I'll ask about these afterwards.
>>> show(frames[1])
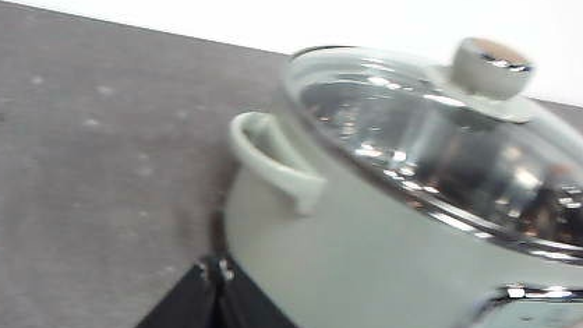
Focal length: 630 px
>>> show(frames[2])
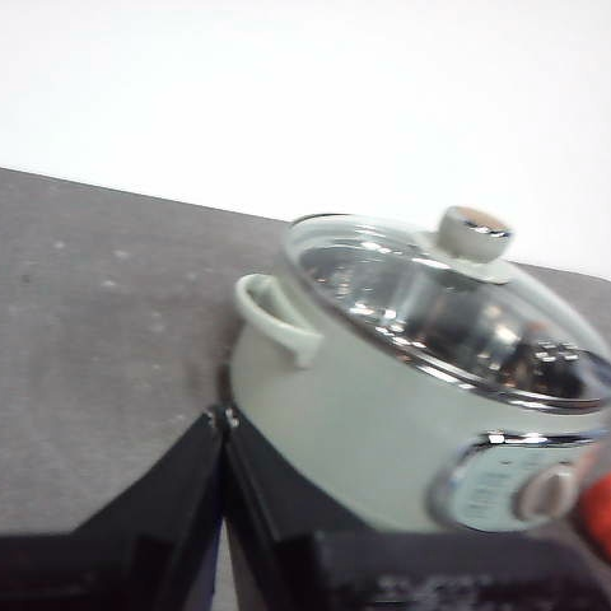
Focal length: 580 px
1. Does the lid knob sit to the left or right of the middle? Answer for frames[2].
Right
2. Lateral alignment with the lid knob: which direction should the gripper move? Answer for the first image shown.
Right
